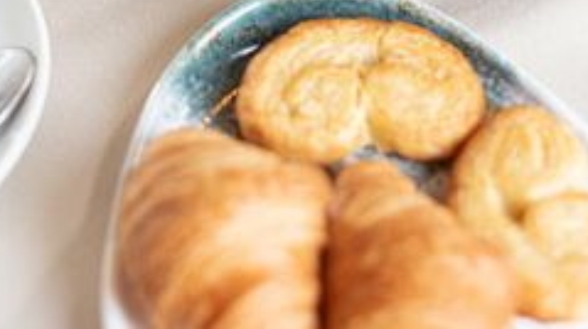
Estimate the camera's range to the palmier pastry at 360,92. (Unit: mm) Digits only. 596
Give me the direct distance from the surface at 212,92 to the palmier pastry at 360,92. (Unit: mm) Digits only. 44
From the surface at 65,185, how far is the surface at 483,121 (mm)? Digits only. 120
What distance is the surface at 65,185 from the camera at (mm)? Digits only. 610
Estimate the camera's range to the surface at 15,69. (Unit: mm) Digits only. 607
what depth is the surface at 212,92 at
(Unit: mm) Digits only. 611
distance from camera to the surface at 483,121 (mm)? Digits only. 594
